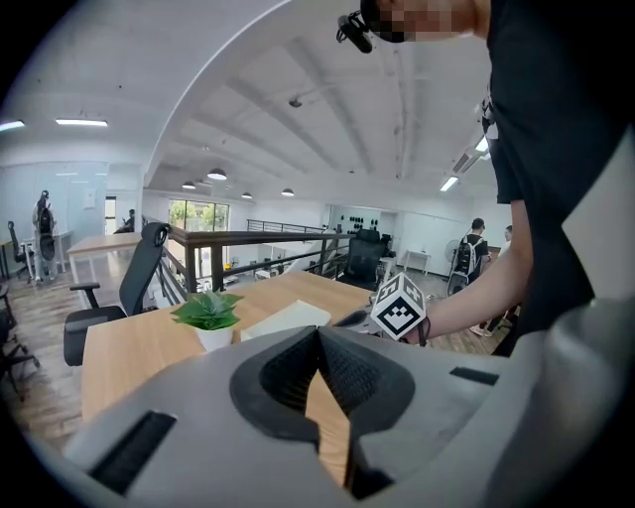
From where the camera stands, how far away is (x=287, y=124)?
2.808 meters

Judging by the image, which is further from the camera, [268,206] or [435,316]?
[268,206]

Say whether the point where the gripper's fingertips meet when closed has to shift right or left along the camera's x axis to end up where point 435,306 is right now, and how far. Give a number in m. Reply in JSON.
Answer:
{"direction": "right", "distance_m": 0.226}

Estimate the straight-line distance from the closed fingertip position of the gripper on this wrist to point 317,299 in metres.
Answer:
0.647

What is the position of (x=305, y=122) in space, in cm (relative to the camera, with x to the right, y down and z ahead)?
(-30.8, -310.8, 285.0)

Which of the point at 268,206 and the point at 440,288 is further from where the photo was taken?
the point at 268,206

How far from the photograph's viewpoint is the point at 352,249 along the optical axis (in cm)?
214.9

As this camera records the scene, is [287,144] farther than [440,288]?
Yes

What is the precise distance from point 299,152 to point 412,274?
5.264 m

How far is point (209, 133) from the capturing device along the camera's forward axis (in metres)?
2.741

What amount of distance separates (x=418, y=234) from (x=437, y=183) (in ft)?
6.422

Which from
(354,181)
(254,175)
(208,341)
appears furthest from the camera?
(254,175)

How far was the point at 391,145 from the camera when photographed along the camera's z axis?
3093 mm

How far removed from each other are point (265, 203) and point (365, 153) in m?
4.365

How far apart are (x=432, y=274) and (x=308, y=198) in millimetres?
5291

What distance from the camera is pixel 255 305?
0.591 metres

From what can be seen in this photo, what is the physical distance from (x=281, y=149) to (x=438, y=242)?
593.5 centimetres

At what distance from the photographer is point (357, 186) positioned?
5.115 meters

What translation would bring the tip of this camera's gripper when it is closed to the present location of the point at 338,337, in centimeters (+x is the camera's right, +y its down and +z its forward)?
(0.5, 0.1, -2.1)

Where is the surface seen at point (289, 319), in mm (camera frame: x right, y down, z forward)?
(-88, 200, 432)

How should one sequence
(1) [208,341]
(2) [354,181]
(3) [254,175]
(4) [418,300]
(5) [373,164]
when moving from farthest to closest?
(3) [254,175], (2) [354,181], (5) [373,164], (1) [208,341], (4) [418,300]

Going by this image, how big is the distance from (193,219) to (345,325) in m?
6.766

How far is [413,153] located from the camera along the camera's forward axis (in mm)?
3113

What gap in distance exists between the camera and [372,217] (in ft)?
17.384

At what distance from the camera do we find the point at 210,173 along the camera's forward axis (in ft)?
9.761

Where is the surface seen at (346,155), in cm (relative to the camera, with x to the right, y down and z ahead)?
(87.2, -304.1, 406.2)

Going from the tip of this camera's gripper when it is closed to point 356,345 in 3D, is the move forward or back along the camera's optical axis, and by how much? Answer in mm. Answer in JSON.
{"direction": "back", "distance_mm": 34}
